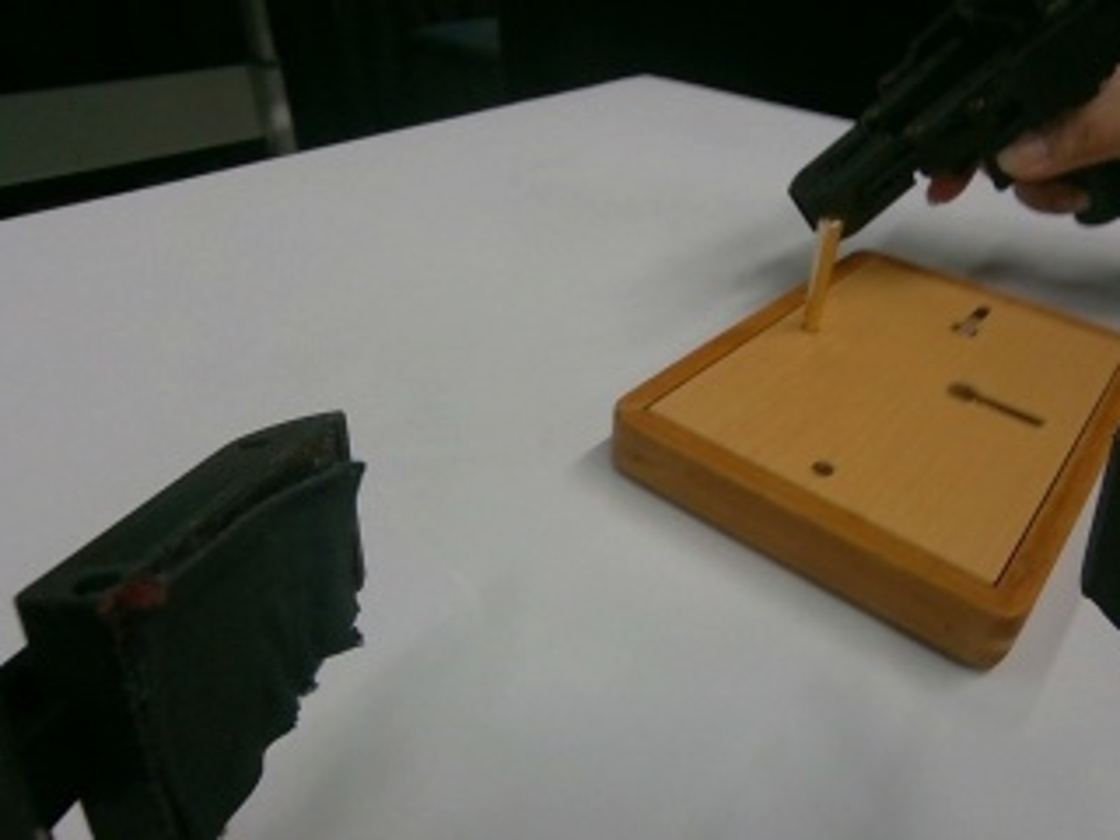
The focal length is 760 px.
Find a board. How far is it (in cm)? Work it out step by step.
Pixel: (887, 435)
Edges: (718, 336), (1075, 514)
Size in the image = √((1075 − 718)² + (514 − 336)²) = 399 px
Real size ≈ 11.9 cm
Distance = focal length × real size / size in the image = 760 × 11.9 / 399 = 22.7 cm
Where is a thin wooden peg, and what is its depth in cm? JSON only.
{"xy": [820, 274], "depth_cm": 26.6}
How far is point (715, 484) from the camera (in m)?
0.20
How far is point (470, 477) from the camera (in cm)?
22.6
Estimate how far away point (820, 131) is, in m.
0.56
